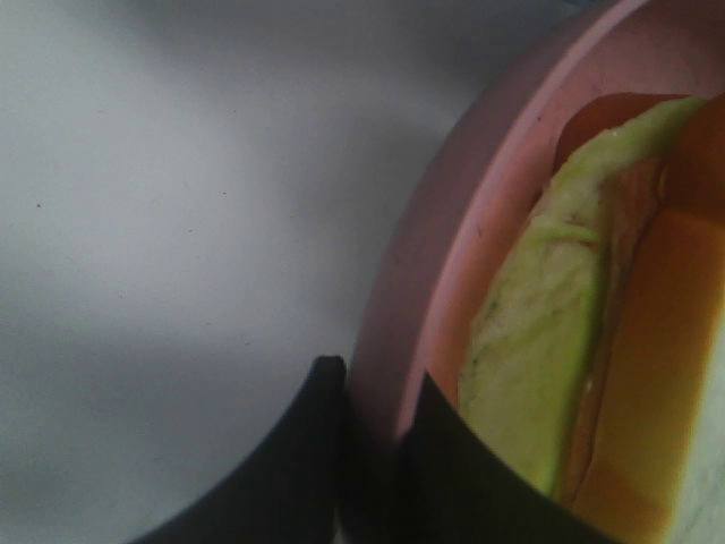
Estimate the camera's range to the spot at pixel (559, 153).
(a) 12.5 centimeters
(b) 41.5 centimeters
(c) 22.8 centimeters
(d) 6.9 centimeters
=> a
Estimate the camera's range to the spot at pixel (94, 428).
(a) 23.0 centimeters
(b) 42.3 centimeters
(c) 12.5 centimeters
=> a
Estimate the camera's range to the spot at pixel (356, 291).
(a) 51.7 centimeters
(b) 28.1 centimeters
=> b
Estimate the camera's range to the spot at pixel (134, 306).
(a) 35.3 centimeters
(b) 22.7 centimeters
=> b
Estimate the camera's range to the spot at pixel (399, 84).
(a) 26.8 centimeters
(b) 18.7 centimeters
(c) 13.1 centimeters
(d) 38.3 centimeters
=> a
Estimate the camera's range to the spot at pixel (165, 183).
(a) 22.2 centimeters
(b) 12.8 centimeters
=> a
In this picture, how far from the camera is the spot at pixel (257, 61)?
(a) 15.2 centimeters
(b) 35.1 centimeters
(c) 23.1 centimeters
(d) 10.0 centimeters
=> c
